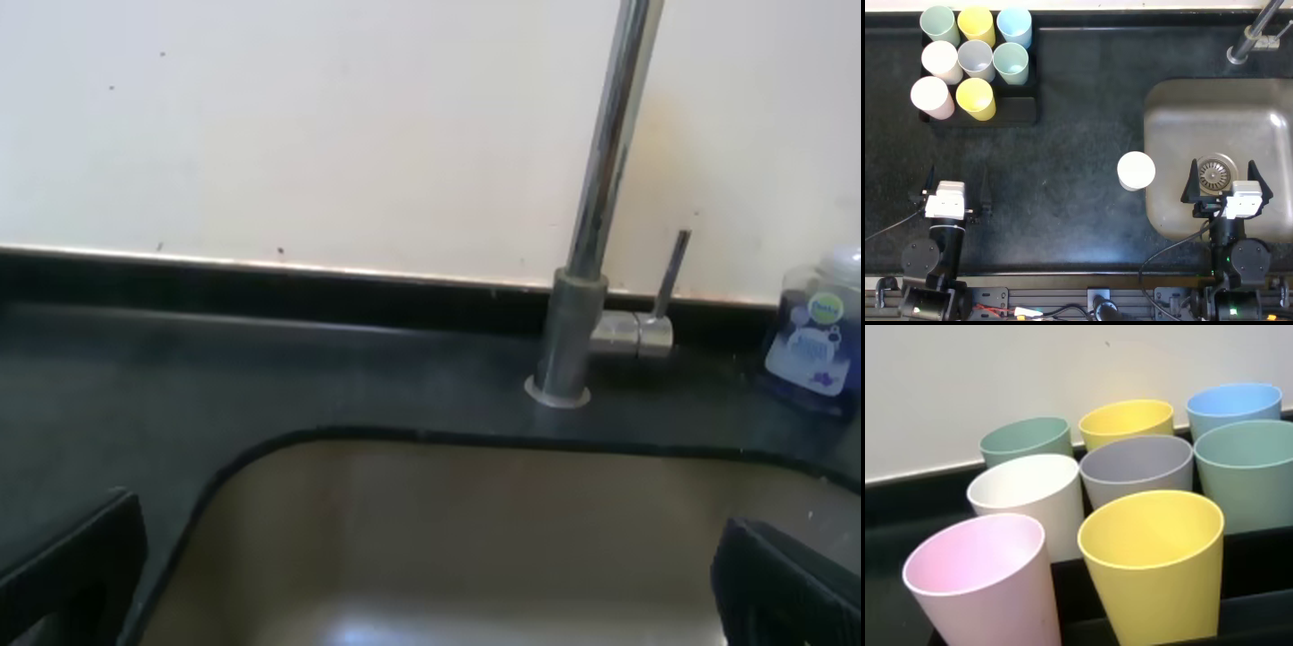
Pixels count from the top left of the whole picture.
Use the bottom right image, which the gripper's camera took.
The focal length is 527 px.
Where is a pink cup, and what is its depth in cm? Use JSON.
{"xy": [987, 588], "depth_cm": 25.6}
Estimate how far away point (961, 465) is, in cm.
52.6
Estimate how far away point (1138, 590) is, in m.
0.26
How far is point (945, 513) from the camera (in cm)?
53.5
